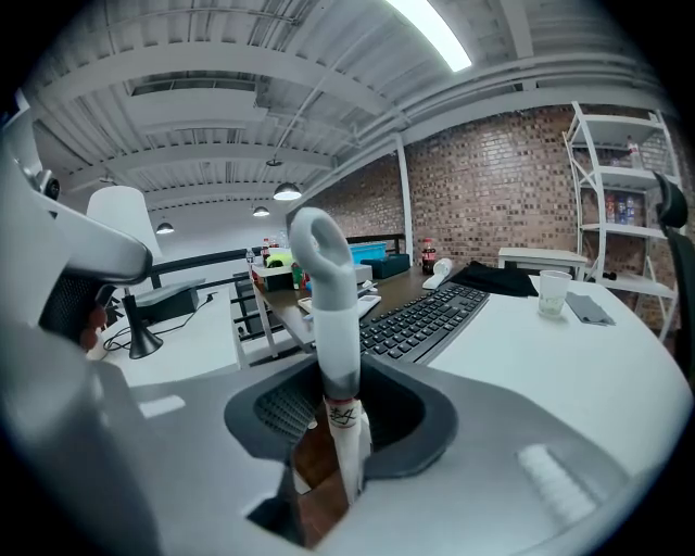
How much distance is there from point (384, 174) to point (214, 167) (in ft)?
11.724

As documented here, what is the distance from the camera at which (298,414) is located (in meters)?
0.073

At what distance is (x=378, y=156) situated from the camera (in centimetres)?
248.0

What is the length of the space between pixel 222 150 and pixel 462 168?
144.69 inches

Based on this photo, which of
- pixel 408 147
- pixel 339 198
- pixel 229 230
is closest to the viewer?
pixel 408 147

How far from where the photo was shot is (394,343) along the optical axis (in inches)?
8.59

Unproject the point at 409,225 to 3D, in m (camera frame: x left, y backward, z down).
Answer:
(-0.936, -2.257, -0.714)

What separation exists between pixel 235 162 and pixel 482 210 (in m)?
4.485

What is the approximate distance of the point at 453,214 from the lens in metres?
1.849

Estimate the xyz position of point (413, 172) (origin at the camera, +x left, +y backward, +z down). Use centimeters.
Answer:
(-100.9, -213.0, -153.3)

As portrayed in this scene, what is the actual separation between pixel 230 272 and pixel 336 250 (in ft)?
17.661

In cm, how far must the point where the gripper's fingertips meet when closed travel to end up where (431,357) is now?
16.6

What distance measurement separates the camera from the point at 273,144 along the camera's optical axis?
247.7 centimetres

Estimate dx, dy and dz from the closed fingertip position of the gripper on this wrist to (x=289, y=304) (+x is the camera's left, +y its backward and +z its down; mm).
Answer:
(178, -408, 47)

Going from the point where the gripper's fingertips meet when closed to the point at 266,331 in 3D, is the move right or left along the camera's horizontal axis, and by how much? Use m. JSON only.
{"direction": "left", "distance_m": 0.646}

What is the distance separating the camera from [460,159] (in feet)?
5.151

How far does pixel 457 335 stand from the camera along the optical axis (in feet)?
0.769

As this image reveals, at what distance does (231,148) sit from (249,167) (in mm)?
1082

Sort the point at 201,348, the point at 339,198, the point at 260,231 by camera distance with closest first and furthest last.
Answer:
the point at 201,348 → the point at 339,198 → the point at 260,231

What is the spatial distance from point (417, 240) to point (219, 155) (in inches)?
139.97

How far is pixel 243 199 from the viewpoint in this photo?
4336 millimetres

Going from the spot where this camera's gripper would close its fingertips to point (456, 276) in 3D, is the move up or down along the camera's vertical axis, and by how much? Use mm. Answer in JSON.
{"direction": "up", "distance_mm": 44}

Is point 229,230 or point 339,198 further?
point 229,230

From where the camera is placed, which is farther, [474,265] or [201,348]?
[474,265]

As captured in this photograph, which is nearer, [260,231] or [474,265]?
[474,265]

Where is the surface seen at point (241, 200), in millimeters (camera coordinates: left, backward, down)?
(3212, -4298, -2270)

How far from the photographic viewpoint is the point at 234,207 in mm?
4184
